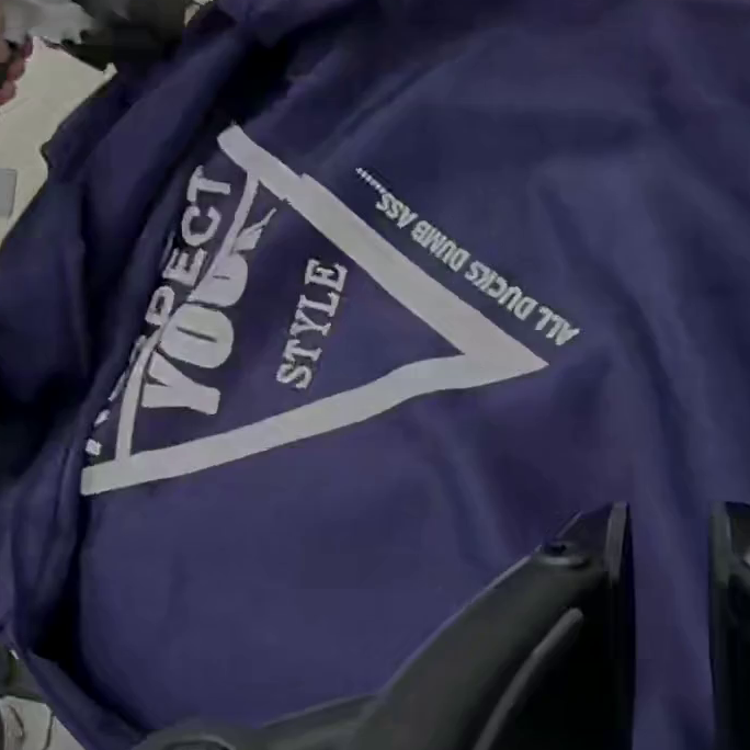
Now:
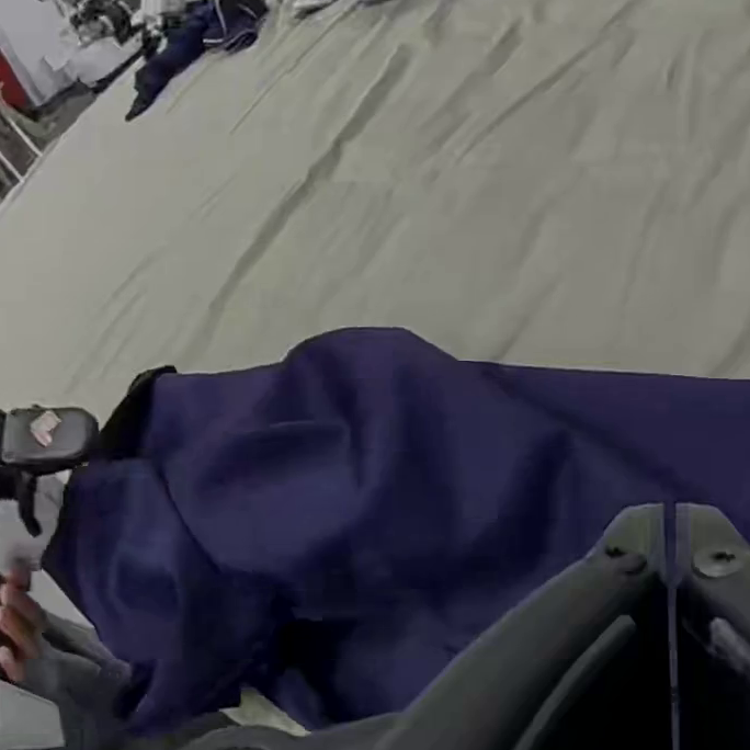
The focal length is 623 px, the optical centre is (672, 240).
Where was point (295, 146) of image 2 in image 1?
hidden
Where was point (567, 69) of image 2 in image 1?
out of view
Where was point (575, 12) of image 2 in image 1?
out of view
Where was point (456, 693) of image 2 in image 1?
on the gripper
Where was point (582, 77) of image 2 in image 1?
out of view
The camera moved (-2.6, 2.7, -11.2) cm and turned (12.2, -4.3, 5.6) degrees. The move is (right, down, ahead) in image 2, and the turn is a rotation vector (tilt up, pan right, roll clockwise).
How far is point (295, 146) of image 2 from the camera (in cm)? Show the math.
In image 1: hidden, so can't triangulate
Depth by eye ≈ 56.1 cm
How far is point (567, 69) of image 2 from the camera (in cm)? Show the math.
In image 1: out of view, so can't triangulate
Depth by eye ≈ 55.2 cm
